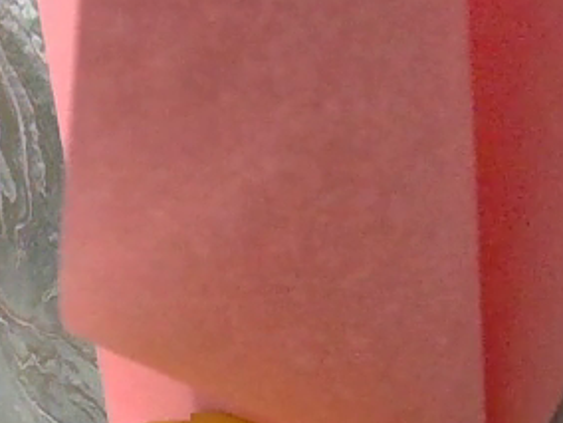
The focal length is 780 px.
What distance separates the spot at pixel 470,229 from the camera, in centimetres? 6.4 cm
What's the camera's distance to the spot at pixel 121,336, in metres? 0.101 m
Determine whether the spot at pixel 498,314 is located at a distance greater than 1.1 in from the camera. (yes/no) Yes
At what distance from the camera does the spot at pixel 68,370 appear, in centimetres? 12.5 cm
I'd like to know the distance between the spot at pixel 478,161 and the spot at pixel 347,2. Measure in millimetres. 16 mm
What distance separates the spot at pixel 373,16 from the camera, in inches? 2.4 in
